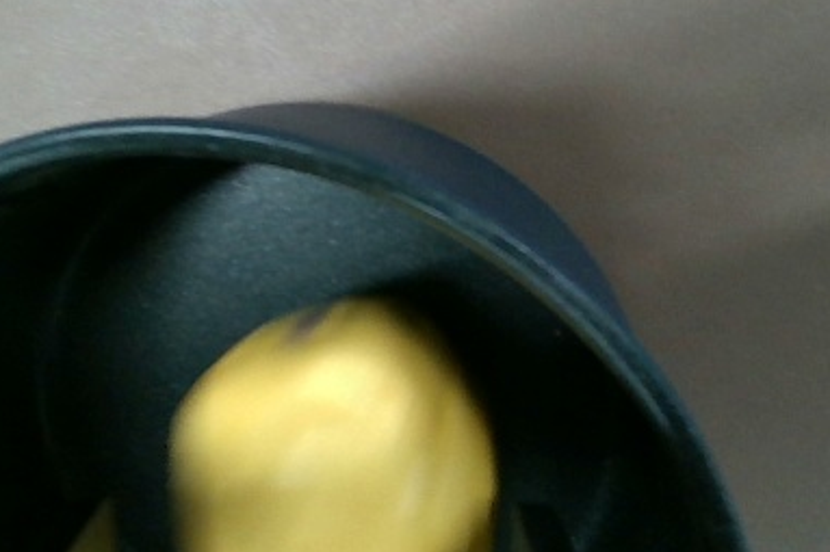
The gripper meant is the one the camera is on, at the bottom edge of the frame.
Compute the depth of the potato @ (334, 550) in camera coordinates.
15.0 cm
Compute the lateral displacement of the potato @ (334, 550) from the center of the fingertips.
right by 0.4 cm
